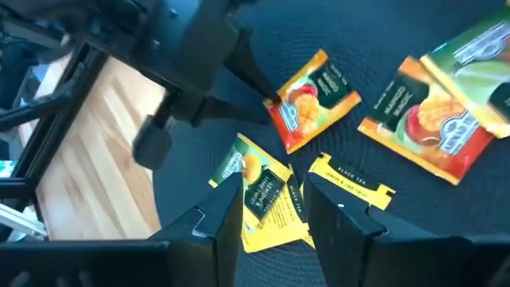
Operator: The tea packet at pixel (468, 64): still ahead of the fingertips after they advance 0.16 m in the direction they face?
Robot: No.
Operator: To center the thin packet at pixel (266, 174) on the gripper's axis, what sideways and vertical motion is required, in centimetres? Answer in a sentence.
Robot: The in-plane displacement from the gripper axis to the thin packet at pixel (266, 174) amounts to 0.2 cm right and 6.1 cm down.
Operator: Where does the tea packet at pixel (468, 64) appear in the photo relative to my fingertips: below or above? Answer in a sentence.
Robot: In the photo, the tea packet at pixel (468, 64) is above the fingertips.
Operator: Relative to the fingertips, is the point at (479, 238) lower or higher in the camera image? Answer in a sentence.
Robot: The point at (479, 238) is lower in the camera image.
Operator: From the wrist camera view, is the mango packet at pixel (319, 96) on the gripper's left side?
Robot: No.
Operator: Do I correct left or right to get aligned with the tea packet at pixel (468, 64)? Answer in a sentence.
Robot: The tea packet at pixel (468, 64) is positioned to the gripper's right.
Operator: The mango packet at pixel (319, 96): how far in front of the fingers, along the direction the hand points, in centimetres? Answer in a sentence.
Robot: The along-axis distance from the fingertips to the mango packet at pixel (319, 96) works out to 13.6 cm.
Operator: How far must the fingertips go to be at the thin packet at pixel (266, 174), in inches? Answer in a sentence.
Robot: The distance separating the thin packet at pixel (266, 174) from the fingertips is 5.5 in.
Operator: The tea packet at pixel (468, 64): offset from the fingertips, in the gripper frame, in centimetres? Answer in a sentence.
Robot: In the end effector's own frame, reaching the tea packet at pixel (468, 64) takes a move of 13.8 cm right, 4.4 cm up and 8.9 cm forward.
